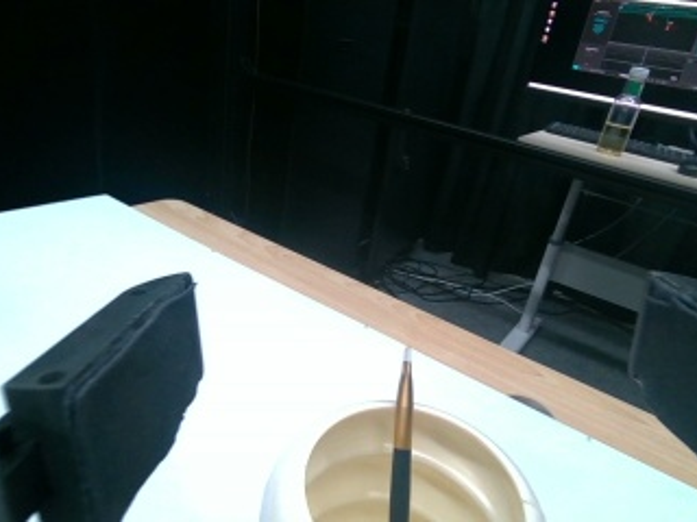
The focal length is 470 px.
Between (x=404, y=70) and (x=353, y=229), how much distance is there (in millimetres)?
541

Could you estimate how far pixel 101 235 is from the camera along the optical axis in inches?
20.32

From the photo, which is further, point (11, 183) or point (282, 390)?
point (11, 183)

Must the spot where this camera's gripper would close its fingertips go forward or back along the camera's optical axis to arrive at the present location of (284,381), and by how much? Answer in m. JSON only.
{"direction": "forward", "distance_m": 0.242}

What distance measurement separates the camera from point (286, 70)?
1.515 meters

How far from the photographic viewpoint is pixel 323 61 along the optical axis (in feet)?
5.125

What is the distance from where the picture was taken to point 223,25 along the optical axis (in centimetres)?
129.8

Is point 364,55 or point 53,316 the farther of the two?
point 364,55

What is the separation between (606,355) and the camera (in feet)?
5.650

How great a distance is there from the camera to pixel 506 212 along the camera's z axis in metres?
2.053

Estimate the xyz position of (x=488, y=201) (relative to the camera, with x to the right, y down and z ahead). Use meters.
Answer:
(0.625, -0.266, 2.069)

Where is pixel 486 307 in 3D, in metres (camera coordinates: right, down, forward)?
(0.577, 0.195, 1.939)

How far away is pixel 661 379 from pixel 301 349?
0.328 meters

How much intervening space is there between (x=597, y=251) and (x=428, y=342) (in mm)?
1535

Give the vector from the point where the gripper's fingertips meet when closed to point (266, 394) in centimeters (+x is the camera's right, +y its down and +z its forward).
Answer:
(-7.2, 8.7, 22.7)

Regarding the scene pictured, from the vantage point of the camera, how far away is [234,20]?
1.286 m

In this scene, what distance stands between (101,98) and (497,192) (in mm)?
1520

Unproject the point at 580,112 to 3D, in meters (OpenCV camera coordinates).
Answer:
(0.884, -0.568, 1.752)

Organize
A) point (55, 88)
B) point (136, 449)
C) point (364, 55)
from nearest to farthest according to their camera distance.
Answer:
point (136, 449)
point (55, 88)
point (364, 55)

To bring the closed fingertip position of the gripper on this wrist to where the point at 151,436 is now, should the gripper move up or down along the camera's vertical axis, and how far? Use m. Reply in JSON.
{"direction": "down", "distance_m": 0.019}

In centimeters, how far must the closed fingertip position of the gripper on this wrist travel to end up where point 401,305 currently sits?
41.0

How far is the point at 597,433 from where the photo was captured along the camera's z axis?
37.2cm

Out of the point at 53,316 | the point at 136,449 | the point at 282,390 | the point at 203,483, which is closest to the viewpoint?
the point at 136,449

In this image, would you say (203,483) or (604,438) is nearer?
(203,483)

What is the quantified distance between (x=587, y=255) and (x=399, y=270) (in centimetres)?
78.8

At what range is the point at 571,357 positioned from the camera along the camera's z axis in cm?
167.5

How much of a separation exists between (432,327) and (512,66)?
1711 millimetres
